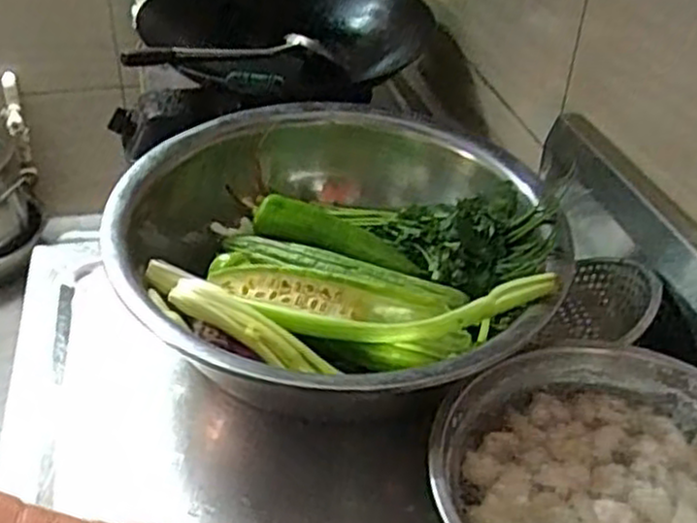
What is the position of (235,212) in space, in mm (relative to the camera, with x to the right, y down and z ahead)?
(-125, -54, 853)

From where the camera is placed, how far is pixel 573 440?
2.051ft

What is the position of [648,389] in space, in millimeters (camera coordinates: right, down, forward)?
(256, 109, 663)

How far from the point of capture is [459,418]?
61.4 cm

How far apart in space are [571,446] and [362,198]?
348 mm

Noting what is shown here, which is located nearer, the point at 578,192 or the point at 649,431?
the point at 649,431

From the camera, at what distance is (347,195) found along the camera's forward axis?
0.839 meters

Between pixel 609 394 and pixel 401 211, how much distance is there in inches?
11.56

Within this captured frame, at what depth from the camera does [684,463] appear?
622mm

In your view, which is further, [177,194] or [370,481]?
[177,194]

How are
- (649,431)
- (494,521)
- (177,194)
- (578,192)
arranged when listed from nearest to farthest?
(494,521), (649,431), (177,194), (578,192)

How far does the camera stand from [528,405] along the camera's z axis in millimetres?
654

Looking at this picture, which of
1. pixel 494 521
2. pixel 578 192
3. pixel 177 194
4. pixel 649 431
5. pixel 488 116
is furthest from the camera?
pixel 488 116

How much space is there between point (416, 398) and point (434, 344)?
6.5cm

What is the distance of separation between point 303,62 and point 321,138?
1.347 ft

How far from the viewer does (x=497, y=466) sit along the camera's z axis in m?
0.603

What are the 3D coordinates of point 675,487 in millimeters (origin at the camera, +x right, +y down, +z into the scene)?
(250, 173, 595)

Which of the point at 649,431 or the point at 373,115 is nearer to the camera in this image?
the point at 649,431

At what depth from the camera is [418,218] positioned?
0.842 meters

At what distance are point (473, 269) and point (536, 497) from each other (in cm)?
26.3

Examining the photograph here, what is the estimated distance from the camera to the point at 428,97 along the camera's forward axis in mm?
1337

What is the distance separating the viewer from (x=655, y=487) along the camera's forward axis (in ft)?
1.948

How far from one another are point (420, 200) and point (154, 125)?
70.4 cm
